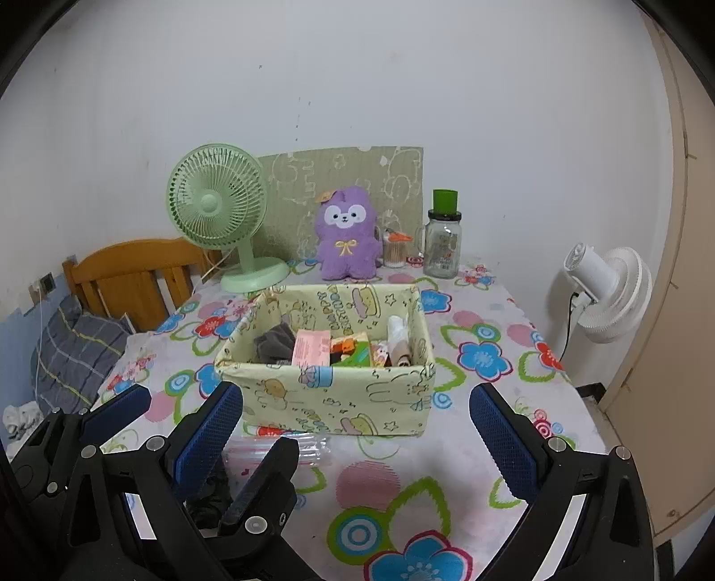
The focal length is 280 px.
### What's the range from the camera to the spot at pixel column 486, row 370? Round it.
33 centimetres, roughly.

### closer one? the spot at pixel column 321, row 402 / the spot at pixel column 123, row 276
The spot at pixel column 321, row 402, it seems.

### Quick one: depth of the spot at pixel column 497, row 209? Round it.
I'd say 62 centimetres.

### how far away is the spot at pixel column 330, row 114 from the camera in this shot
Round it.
Looks like 53 centimetres.

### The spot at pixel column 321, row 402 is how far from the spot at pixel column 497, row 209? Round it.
Just about 65 centimetres.

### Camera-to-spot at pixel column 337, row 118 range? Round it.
I'd say 54 centimetres.

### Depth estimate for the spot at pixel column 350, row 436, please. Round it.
I'd say 26 centimetres.

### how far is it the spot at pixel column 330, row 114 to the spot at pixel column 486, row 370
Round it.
Somewhere around 62 centimetres.

